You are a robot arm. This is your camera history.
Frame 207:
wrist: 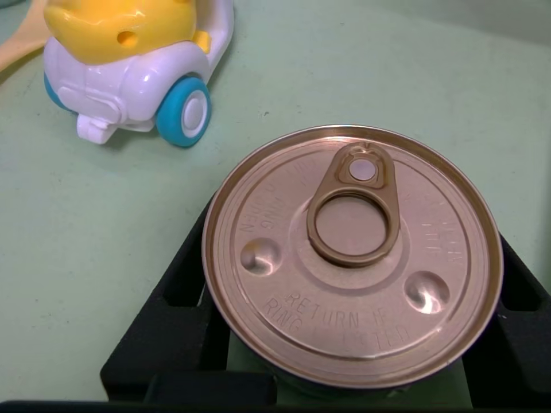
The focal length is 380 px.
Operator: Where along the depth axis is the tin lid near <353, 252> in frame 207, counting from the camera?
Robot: approx. 3.3 in
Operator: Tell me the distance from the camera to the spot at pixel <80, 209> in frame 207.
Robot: approx. 5.5 in
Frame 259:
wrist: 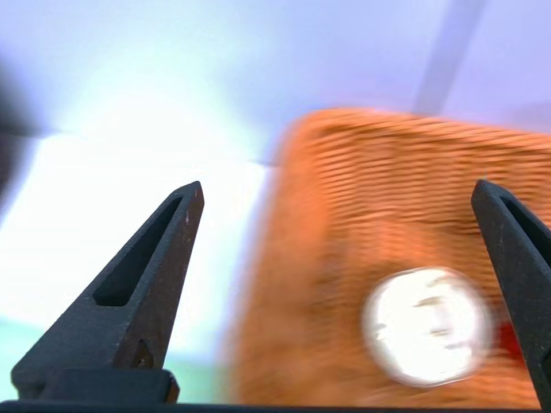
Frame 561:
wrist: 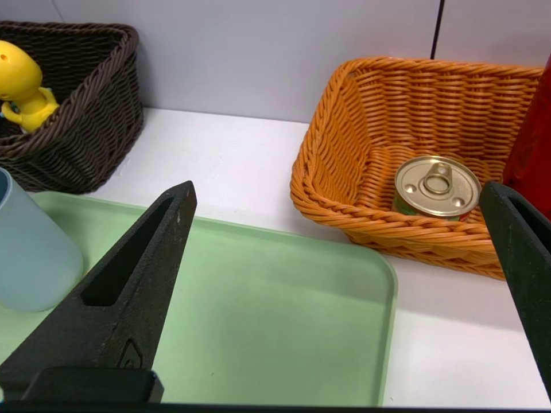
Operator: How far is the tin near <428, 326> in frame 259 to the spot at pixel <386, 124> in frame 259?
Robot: approx. 4.9 in
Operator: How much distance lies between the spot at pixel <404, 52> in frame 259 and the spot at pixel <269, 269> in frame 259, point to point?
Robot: approx. 5.4 in
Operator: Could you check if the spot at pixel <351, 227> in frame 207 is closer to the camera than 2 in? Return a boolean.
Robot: false
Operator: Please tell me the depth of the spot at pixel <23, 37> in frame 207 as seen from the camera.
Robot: approx. 6.9 in
